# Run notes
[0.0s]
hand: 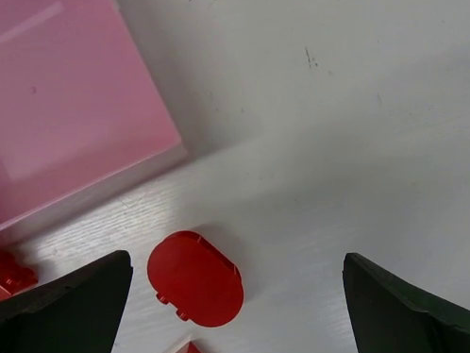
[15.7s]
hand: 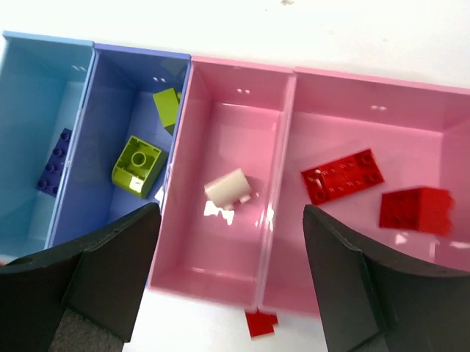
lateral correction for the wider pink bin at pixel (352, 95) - right
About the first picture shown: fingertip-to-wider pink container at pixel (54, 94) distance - 17.3 centimetres
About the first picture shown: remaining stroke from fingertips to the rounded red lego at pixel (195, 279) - 2.9 centimetres
